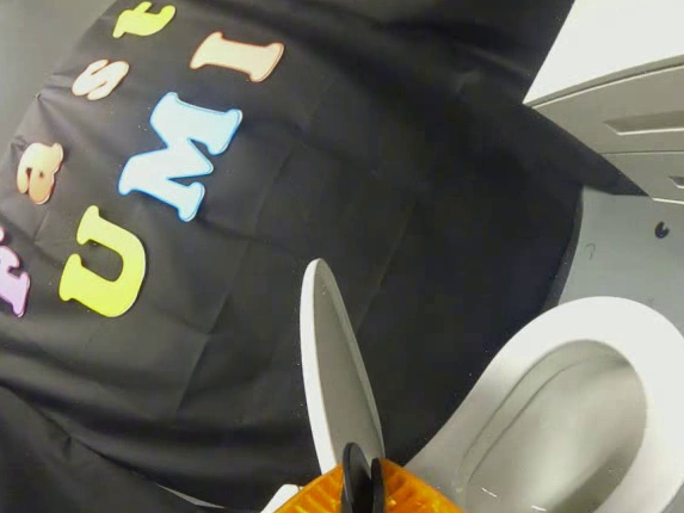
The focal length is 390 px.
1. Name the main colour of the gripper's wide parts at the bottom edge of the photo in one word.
Orange
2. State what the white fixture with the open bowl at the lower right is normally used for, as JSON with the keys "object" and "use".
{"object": "toilet", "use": "disposing of human waste by flushing it away"}
3. Please report the distance between the lens and point (654, 99). Measure in centimetres. A rough figure will do.
23 cm
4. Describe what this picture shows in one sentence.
An orange gripper at the bottom edge is near a white toilet with its lid raised, beside a white cabinet and a black cloth with colourful letters on it.
5. Estimate how far point (344, 272) lies from the black cloth wall @ (300, 212) in the physical scene. Measure in centimetres. A rough figure will do.
22 cm
